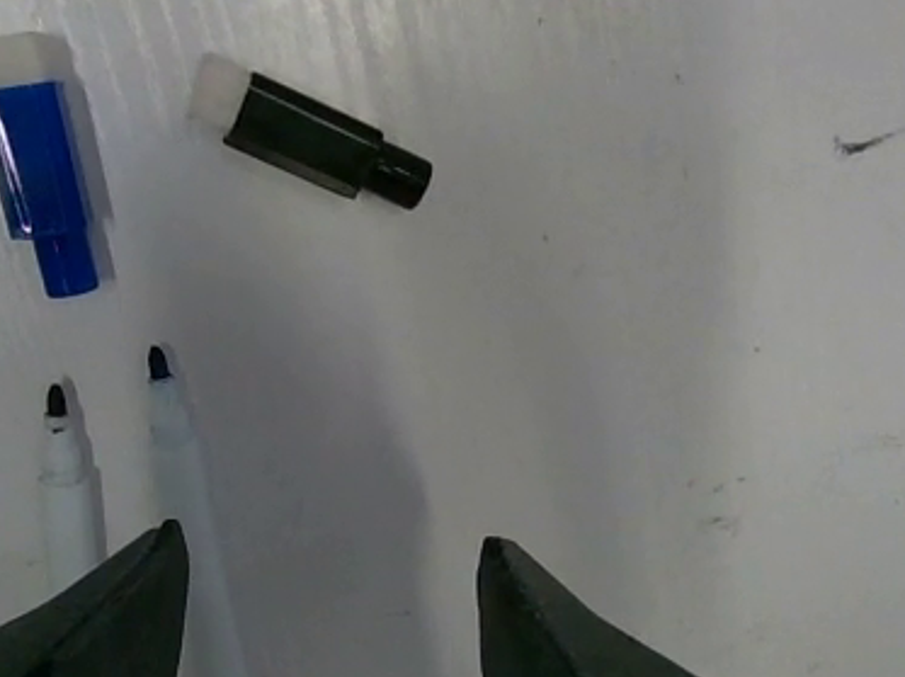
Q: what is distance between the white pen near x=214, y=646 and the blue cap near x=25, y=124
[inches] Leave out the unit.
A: 4.1
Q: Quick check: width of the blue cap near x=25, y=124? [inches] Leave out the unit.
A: 0.5
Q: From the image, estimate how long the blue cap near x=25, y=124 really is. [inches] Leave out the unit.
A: 1.3
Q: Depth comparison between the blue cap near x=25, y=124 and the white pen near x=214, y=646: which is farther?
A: white pen
